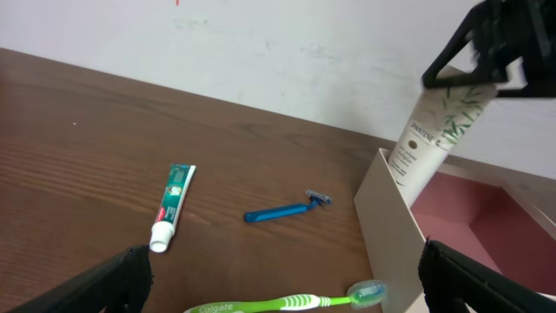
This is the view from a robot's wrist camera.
**Counting the toothpaste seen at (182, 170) and the tube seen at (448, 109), how many lie further left in the image than the tube: none or one?
(A) none
(B) one**
(B) one

**Taking leftward in the camera view as positive, is the sideways position of the toothpaste minus that of the gripper positive or negative?
(A) negative
(B) positive**
(B) positive

**In a Cartesian frame with y pointing up over the image, would subtracting the y of the toothpaste from the y of the tube give a positive or negative number?
(A) negative
(B) positive**
(B) positive

